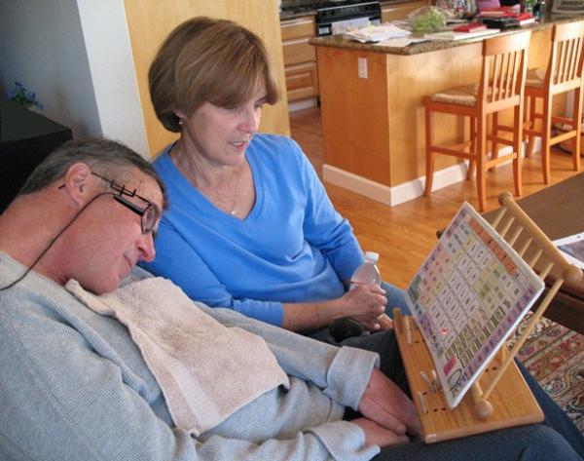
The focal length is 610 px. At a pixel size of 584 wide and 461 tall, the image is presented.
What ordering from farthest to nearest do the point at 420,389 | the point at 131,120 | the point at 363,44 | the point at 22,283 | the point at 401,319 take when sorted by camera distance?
1. the point at 363,44
2. the point at 131,120
3. the point at 401,319
4. the point at 420,389
5. the point at 22,283

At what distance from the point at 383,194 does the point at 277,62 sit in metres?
1.53

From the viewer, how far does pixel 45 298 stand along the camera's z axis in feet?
2.93

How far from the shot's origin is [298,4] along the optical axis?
231 inches

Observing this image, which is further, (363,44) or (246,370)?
(363,44)

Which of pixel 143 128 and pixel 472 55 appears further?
pixel 472 55

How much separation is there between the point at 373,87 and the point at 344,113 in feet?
1.09

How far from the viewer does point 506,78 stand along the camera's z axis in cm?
338

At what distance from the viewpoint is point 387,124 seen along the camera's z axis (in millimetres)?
3400

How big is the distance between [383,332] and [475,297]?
0.35m

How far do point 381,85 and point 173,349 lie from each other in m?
2.59

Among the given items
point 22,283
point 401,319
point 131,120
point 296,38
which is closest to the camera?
point 22,283

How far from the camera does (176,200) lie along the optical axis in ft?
4.69

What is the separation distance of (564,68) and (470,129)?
2.06 ft

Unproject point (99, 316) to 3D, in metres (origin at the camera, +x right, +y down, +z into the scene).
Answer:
(-0.32, 0.14, 1.00)

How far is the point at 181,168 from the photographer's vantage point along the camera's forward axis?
1.47 metres

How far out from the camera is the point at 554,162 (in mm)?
4066

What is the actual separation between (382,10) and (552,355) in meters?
4.41

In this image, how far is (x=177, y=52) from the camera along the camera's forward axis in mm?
1333

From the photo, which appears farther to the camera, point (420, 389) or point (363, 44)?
point (363, 44)

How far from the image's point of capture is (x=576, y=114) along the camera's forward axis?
3.84 metres

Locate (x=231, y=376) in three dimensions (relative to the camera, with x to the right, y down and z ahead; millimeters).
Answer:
(-106, 254, 1055)

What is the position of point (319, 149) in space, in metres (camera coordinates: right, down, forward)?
(0.22, -0.63, 4.70)
